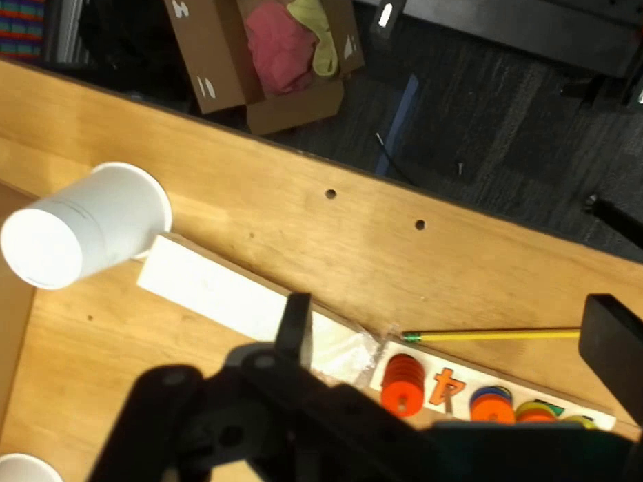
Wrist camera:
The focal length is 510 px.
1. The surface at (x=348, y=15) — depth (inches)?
41.8 in
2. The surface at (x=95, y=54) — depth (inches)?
53.3 in
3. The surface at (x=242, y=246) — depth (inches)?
18.1 in
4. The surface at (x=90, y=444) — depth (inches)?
22.2 in
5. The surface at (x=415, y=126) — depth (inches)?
53.1 in
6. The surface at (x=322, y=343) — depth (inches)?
17.7 in
